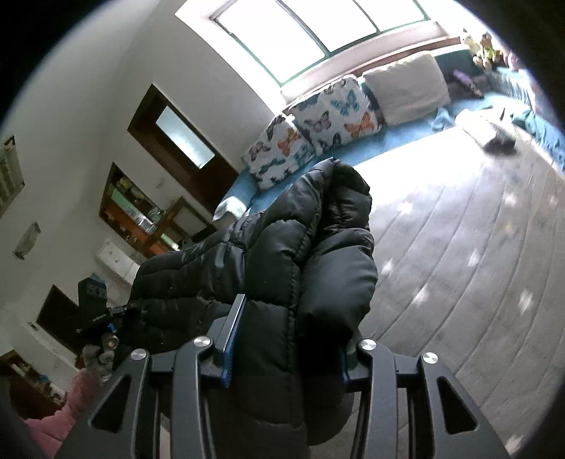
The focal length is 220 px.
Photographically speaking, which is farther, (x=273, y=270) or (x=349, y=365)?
(x=273, y=270)

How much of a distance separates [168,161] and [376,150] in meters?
2.197

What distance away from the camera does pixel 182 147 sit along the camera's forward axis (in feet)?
7.024

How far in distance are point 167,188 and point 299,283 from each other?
8.980ft

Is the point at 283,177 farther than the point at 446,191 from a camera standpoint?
Yes

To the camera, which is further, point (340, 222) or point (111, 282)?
point (111, 282)

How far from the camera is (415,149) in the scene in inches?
14.18

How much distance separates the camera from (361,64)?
1285mm

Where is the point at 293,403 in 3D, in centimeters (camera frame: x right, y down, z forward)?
(0.4, 7.5, 8.1)

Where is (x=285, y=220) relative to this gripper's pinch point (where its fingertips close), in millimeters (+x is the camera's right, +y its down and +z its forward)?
(0, -50, 1)

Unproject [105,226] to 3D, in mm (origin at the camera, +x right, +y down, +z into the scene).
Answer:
(-3098, -293, 2821)

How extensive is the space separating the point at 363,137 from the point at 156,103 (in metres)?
1.983

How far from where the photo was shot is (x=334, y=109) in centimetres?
120.9

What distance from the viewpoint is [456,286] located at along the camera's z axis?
0.168 metres

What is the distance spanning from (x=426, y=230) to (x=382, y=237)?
0.067m

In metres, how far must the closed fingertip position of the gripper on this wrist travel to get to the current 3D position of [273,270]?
0.027

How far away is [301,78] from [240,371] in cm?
218.8

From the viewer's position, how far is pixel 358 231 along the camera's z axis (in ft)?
0.390

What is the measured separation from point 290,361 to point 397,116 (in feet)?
4.847

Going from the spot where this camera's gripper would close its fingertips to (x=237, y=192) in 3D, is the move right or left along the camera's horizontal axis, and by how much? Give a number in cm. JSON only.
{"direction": "left", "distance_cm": 34.9}

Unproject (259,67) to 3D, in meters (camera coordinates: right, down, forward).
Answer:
(-0.239, -1.667, 1.556)

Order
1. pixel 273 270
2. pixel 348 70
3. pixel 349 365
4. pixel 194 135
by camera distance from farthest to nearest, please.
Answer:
pixel 194 135
pixel 348 70
pixel 273 270
pixel 349 365

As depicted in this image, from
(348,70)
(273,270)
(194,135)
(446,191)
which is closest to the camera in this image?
(273,270)

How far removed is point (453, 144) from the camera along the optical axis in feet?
0.964

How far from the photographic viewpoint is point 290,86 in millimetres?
1669

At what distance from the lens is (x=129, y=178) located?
7.528 feet

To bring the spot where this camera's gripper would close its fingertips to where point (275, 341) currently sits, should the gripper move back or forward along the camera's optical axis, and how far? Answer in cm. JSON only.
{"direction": "back", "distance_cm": 3.4}
